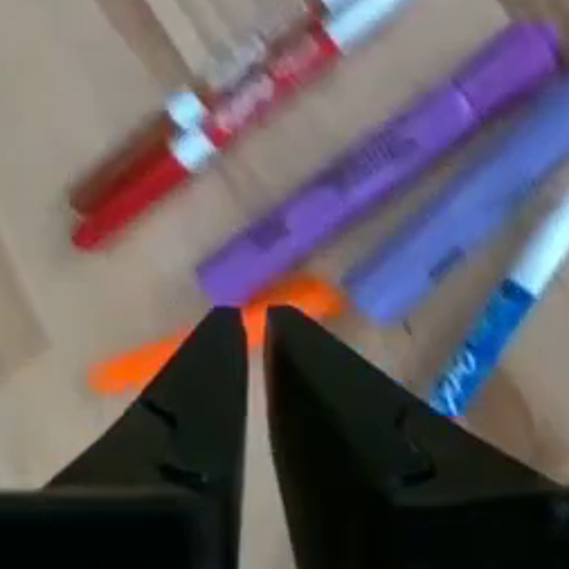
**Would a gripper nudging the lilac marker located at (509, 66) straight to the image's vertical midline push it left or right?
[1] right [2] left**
[2]

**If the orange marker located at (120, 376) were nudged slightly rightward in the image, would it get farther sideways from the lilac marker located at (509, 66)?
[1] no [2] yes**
[1]

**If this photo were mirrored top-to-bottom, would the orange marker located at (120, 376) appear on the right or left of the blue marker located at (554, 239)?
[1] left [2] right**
[1]

